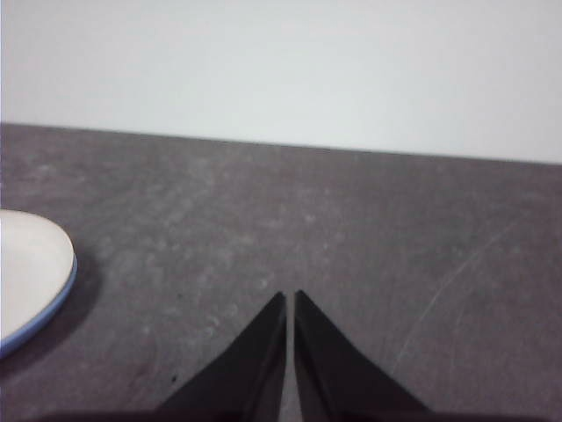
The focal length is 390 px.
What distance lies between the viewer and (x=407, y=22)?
0.62m

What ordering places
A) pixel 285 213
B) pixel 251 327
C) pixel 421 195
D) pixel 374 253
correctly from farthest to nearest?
pixel 421 195 > pixel 285 213 > pixel 374 253 > pixel 251 327

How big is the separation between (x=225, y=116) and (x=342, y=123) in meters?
0.21

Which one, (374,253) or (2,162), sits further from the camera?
(2,162)

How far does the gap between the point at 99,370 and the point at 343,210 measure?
0.33 meters

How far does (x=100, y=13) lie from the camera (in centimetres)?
67.6

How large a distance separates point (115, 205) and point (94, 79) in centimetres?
35.6

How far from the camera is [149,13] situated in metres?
0.67

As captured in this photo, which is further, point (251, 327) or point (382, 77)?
point (382, 77)

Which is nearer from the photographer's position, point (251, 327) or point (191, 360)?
point (251, 327)

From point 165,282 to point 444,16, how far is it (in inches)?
22.23

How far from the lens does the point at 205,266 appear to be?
0.39 m

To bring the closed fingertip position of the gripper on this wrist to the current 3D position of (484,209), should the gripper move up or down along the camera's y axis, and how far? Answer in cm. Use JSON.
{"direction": "up", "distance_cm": 3.0}

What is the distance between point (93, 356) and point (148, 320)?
0.153ft

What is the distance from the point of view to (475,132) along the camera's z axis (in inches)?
26.81

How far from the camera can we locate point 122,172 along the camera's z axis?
1.926 ft

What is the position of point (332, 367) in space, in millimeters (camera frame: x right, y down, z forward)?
(9, 31, 79)

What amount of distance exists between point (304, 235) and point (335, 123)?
32.1 centimetres

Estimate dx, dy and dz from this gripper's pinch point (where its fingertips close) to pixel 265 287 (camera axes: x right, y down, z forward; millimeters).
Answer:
(-22, 42, 240)

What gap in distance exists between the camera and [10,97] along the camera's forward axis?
2.517 ft

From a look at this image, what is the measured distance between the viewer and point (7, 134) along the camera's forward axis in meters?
0.72

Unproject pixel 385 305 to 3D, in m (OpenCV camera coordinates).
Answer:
(0.086, 0.084, 0.347)

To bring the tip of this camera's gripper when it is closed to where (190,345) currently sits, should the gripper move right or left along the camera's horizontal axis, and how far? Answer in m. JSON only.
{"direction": "left", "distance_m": 0.075}

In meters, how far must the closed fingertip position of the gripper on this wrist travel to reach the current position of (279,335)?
0.03

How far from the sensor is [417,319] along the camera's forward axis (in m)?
0.33

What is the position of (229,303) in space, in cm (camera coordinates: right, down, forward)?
(-5.0, 8.1, 34.2)

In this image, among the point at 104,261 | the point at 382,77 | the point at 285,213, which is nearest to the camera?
the point at 104,261
